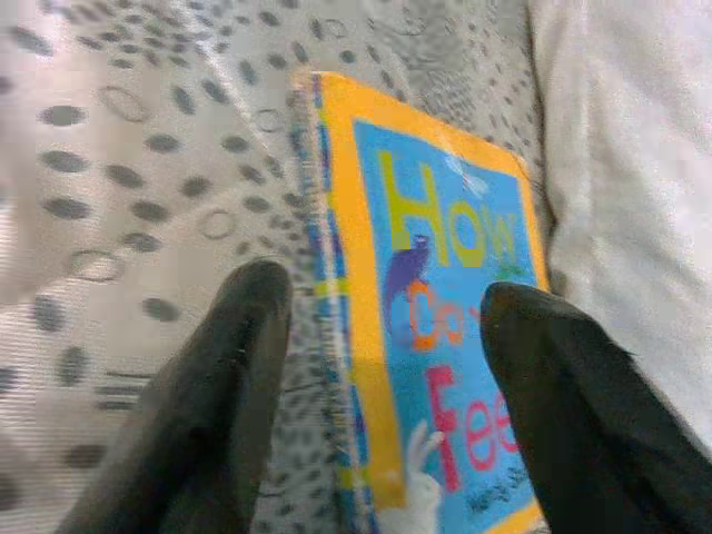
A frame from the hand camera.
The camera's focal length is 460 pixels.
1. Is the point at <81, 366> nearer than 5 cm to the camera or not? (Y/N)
N
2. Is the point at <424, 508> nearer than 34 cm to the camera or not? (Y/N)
Y
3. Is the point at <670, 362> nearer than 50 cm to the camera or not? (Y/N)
Y
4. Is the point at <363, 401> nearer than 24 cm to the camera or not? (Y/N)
Y
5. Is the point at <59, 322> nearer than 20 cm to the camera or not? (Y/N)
Y
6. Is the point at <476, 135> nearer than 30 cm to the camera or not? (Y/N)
Y
